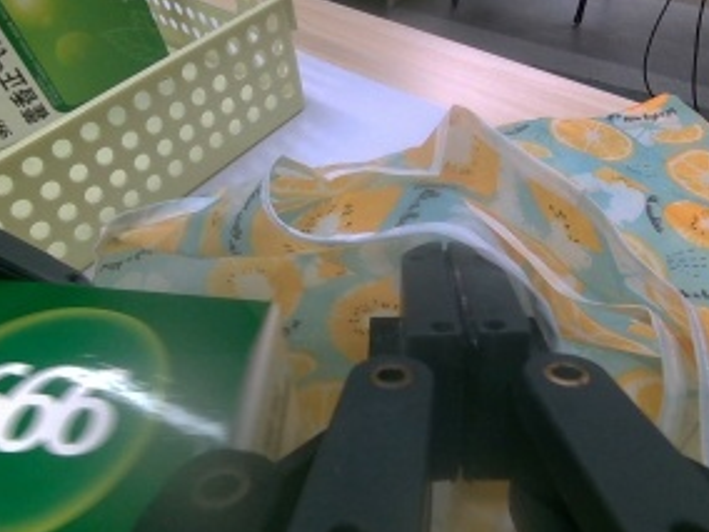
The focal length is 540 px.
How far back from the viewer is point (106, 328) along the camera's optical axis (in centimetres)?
13.2

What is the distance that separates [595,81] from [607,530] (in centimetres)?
163.8

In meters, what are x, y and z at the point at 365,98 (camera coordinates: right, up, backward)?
(0.008, 0.116, -0.375)

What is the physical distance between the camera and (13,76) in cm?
36.0

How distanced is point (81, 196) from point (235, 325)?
206 millimetres

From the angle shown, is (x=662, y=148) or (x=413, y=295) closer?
(x=413, y=295)

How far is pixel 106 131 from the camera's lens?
10.73 inches

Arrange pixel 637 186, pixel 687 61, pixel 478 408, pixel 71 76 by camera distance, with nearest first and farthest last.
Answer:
pixel 478 408 < pixel 637 186 < pixel 71 76 < pixel 687 61

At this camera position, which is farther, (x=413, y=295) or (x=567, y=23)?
(x=567, y=23)

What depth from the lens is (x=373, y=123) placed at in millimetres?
355

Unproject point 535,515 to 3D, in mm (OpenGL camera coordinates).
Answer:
(23, -32, -67)

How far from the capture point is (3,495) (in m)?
0.11

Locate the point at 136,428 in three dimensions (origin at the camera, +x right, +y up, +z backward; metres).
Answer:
(-0.044, -0.033, -0.113)

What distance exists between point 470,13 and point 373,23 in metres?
1.50

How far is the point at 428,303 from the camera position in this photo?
0.09 m

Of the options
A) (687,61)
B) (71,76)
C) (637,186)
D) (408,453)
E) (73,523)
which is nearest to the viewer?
(408,453)

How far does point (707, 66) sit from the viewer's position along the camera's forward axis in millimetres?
1408

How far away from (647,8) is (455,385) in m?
1.99

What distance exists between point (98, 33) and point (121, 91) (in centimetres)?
14.5

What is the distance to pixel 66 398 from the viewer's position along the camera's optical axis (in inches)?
4.70

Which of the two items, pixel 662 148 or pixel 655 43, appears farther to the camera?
pixel 655 43

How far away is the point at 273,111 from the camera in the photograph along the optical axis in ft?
1.16

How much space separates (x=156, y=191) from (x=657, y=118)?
31.4cm
